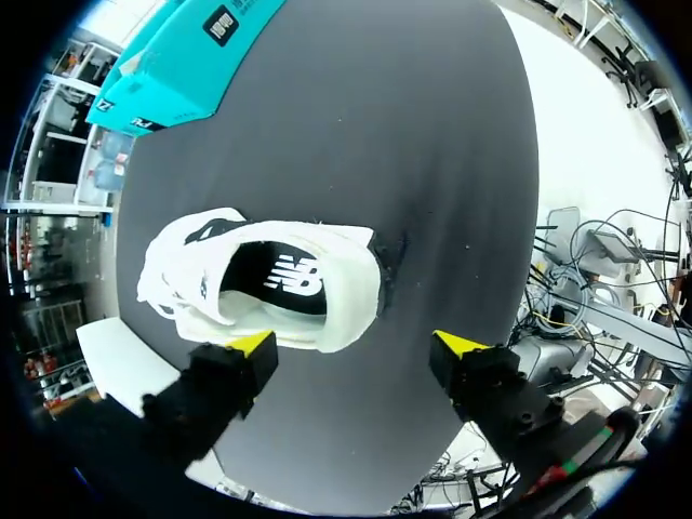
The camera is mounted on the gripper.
Estimate, in the real 3D scene, the distance from the insole @ (284, 284) to point (382, 447). [cm]

25.5 centimetres

Estimate the camera's range to the insole @ (284, 284). [cm]

18.1 centimetres

Depth estimate for point (411, 394), please. [cm]

21.1 centimetres

Point (231, 88) nearer to the lens than point (240, 381)? (Y/N)

N

Point (234, 215) further away than point (214, 303)? (Y/N)

Y

